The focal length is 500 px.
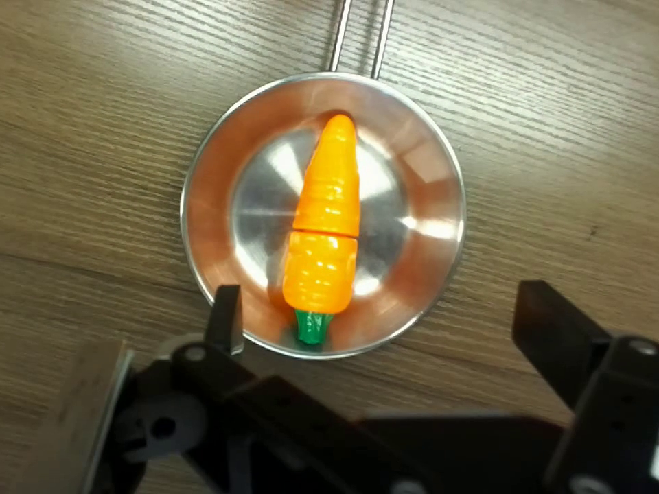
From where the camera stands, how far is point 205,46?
256 mm

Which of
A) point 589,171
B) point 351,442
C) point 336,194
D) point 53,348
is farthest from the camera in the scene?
point 589,171

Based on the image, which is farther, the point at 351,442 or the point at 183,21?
the point at 183,21

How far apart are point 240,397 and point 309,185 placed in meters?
0.163

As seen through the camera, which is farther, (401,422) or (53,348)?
(53,348)

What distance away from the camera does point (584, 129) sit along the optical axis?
28.6 centimetres

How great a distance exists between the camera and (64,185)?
255 mm

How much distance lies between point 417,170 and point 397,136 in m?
0.020

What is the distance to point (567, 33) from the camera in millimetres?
278

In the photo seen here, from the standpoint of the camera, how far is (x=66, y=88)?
9.82 inches

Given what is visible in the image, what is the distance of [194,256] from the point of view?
24.1 cm

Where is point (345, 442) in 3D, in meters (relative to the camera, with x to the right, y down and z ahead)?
(0.003, 0.032, 0.083)

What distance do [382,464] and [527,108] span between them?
251 mm

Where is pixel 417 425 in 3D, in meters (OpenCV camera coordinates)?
(0.017, 0.034, 0.099)

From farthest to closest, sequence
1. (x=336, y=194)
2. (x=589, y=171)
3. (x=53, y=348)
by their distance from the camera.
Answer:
(x=589, y=171)
(x=53, y=348)
(x=336, y=194)

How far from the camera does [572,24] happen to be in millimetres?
277

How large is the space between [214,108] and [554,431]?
0.219 m

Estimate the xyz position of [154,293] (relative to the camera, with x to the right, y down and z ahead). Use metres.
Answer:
(-0.095, 0.026, 0.267)

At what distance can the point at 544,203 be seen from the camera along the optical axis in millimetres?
288

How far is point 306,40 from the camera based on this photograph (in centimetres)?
26.2

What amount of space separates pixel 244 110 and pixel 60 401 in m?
0.171

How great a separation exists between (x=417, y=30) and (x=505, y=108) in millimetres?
63

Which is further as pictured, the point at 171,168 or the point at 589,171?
the point at 589,171
